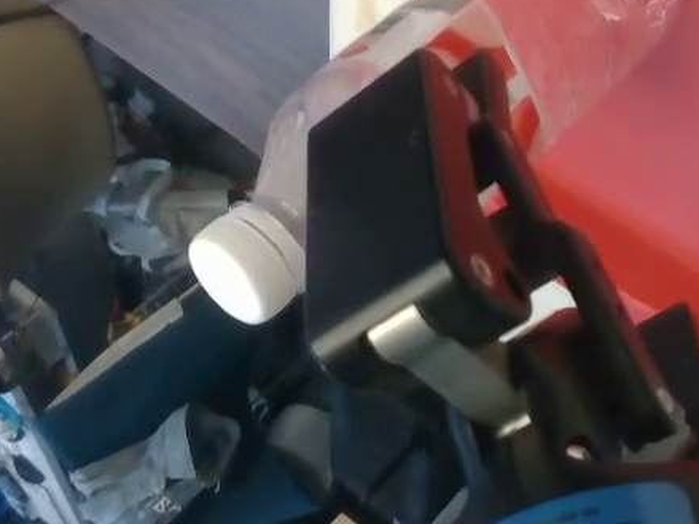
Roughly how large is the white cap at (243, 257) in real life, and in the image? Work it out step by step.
Actual size ≈ 3.1 cm
Endpoints: (210, 224), (289, 303)
Apparent size = sqrt((289 - 210)^2 + (303 - 224)^2) = 112 px
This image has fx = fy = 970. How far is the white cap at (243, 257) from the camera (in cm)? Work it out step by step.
Depth = focal length * actual size / apparent size = 970 * 3.1 / 112 = 26.8 cm
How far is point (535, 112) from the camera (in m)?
0.328
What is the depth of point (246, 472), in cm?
219.6
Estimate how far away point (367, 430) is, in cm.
168.4
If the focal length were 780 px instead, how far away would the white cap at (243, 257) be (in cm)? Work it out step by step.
Depth = focal length * actual size / apparent size = 780 * 3.1 / 112 = 21.6 cm
